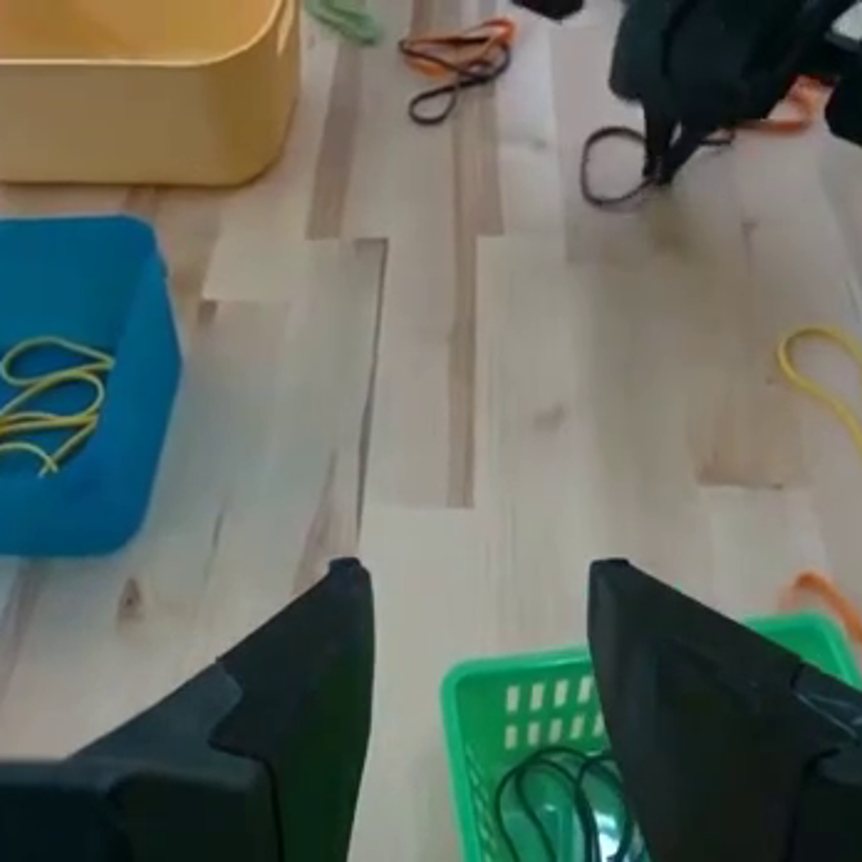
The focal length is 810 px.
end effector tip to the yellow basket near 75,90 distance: 366 mm
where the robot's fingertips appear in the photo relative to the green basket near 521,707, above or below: above
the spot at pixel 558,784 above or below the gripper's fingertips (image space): below
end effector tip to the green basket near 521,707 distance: 139 mm
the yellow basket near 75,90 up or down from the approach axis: up
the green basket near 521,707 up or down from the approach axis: down
